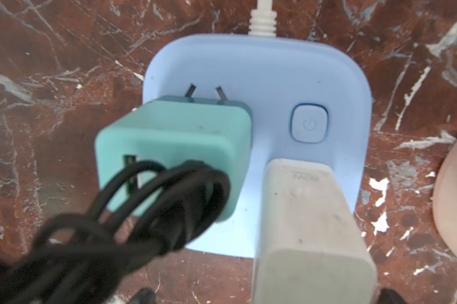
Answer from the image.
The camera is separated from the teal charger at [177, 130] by 0.08 m.
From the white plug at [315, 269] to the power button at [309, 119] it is 0.06 m.
